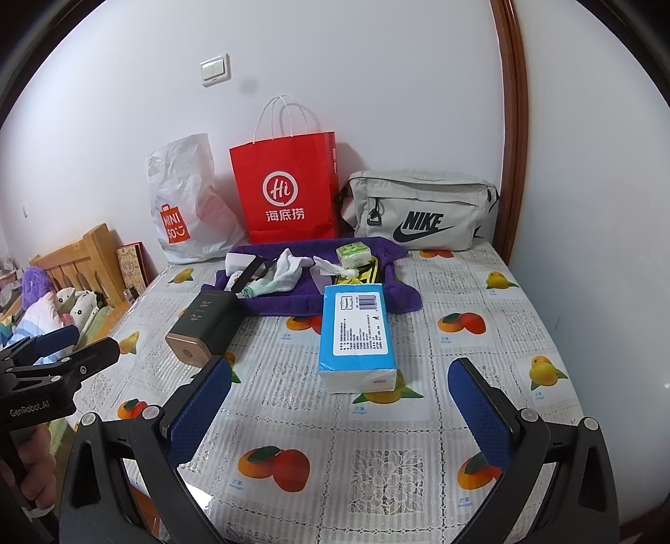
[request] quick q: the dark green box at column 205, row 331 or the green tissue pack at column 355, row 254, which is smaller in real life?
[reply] green tissue pack
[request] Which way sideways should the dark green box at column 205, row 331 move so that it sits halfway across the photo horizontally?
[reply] right
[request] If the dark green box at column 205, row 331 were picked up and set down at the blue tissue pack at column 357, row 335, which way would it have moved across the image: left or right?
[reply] right
